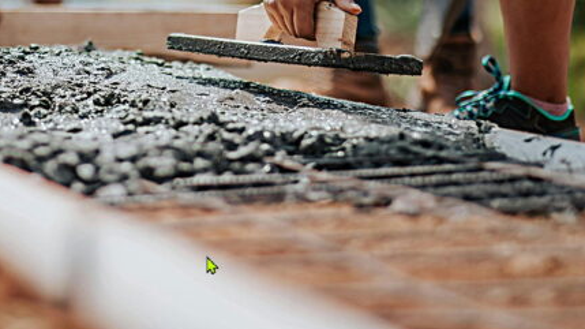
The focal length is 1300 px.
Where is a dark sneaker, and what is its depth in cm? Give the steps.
Pixel: (513, 108)
Endpoints: (464, 92), (580, 133)
Span in the image = sqrt((580 - 464)**2 + (133 - 92)**2) = 123 px
True span ~ 21.1 cm
Depth = focal length * true span / span in the image = 1300 * 21.1 / 123 = 223.0 cm
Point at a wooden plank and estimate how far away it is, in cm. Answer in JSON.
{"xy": [11, 30], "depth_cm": 270.0}
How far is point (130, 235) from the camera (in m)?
1.427
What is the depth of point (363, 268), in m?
1.501
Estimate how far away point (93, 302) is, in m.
1.420
